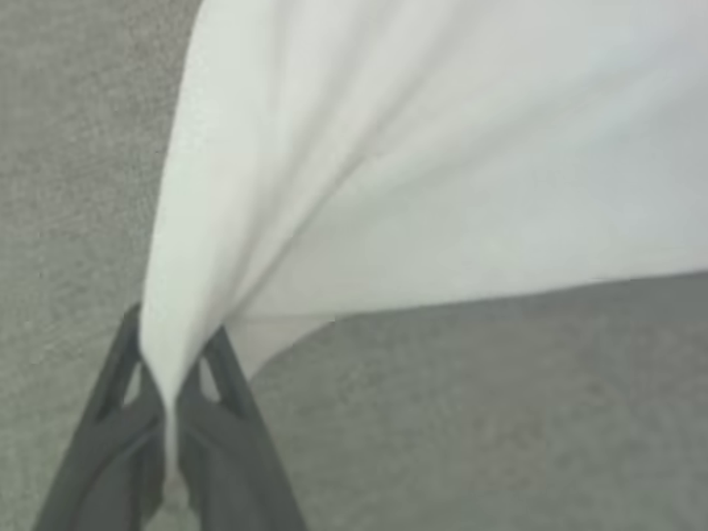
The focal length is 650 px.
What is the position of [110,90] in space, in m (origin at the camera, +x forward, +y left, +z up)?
(0.178, 0.069, 0.051)

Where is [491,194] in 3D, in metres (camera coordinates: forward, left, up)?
(0.166, -0.032, 0.017)

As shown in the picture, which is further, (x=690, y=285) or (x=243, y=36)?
(x=690, y=285)

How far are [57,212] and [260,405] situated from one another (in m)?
0.076

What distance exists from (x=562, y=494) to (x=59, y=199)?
0.465 ft

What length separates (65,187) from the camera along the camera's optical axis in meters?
0.168

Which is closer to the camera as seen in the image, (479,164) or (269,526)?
(269,526)

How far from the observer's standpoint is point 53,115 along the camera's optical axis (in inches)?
6.90

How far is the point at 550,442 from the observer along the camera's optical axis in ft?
0.507

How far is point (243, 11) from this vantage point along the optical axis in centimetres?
14.6

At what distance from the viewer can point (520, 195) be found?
0.551 feet

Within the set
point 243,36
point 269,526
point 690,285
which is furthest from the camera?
point 690,285

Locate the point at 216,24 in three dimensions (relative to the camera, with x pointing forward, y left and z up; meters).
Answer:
(0.144, 0.030, 0.055)

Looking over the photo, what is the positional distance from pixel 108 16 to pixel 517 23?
115 mm

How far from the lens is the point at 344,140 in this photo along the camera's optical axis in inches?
5.90

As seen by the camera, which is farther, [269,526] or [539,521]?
[539,521]

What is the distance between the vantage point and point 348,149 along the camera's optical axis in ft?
0.494

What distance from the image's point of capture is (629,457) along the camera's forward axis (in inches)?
6.11

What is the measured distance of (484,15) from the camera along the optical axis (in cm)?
16.9

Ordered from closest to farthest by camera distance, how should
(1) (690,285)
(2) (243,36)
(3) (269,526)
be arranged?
1. (3) (269,526)
2. (2) (243,36)
3. (1) (690,285)

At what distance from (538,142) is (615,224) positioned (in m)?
0.026

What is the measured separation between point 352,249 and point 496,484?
0.061 m

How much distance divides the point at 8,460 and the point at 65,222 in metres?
0.064
